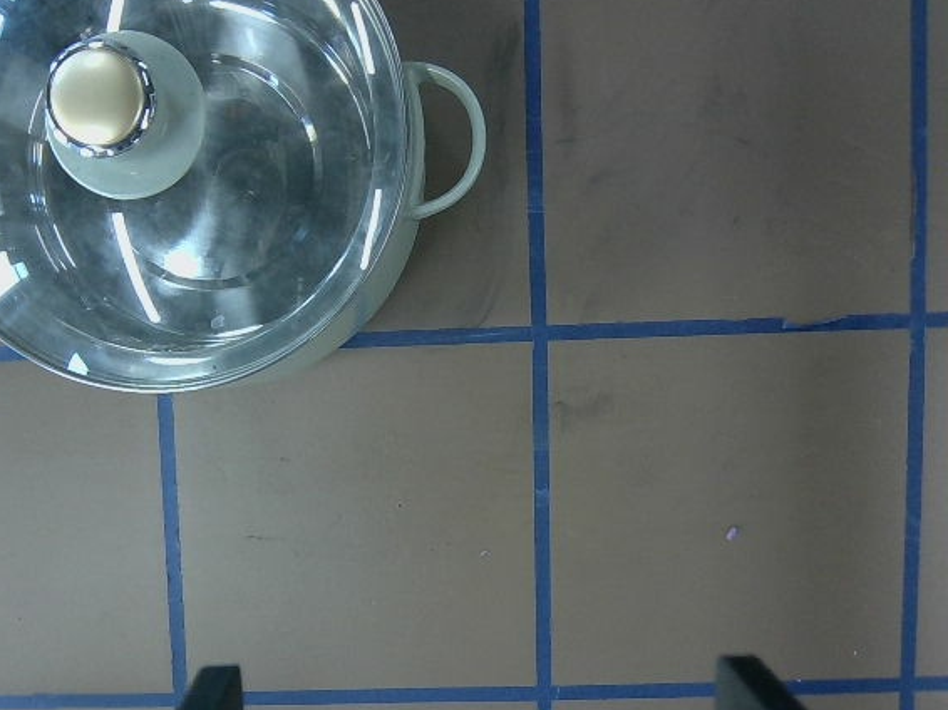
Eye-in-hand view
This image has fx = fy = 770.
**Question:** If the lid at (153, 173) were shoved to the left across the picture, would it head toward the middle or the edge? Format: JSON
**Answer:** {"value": "the edge"}

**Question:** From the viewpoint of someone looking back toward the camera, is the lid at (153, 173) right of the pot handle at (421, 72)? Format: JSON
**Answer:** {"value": "yes"}

